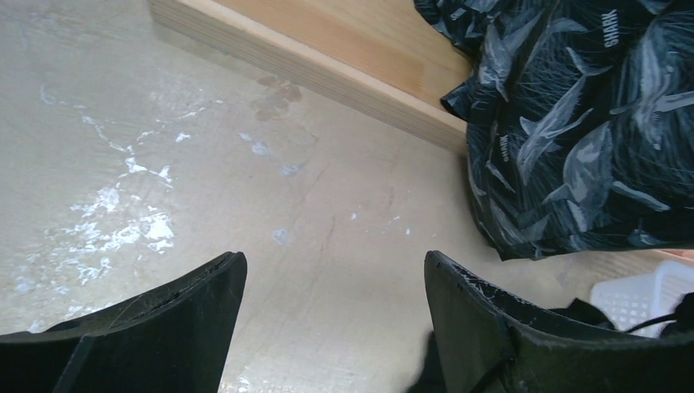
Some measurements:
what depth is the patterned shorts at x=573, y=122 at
10.8 inches
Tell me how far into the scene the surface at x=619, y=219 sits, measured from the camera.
9.6 inches
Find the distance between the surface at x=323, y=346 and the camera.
14.4 inches
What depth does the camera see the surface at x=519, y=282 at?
18.8 inches
